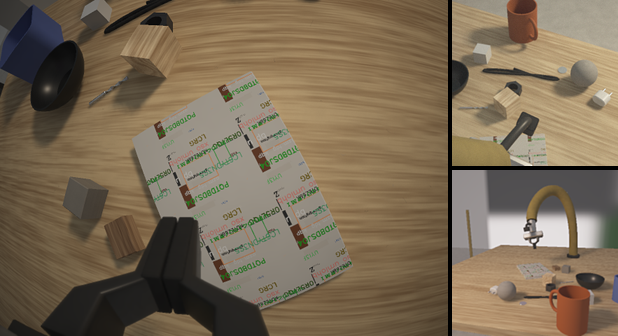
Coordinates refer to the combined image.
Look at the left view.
**Let me know the depth of the cube at pixel (x=96, y=14). Answer in centimeters. A rough figure will do. Reply in plain English.**
Close to 26 cm.

**Next: the bowl at pixel (x=57, y=77) or pixel (x=411, y=287), which is closer to the camera? Reply in plain English.**
Pixel (x=411, y=287) is nearer.

**Could you estimate how far pixel (x=440, y=234) is from the camera, in centimeters? A rough figure will do. Reply in plain English.**
15 cm or so.

**Estimate depth: pixel (x=34, y=323). Answer in centimeters. A rough figure will do. Reply in plain English.**
Somewhere near 25 cm.

**How far is it from the cube at pixel (x=96, y=14) over to the bowl at pixel (x=57, y=77), in centimeters? A rough figure will do. Reply in plain English.**
About 12 cm apart.

**How far away from the viewer does the book at pixel (x=243, y=194) sit, in centimeters? A rough figure will do. Reply in plain English.**
I'd say 19 cm.

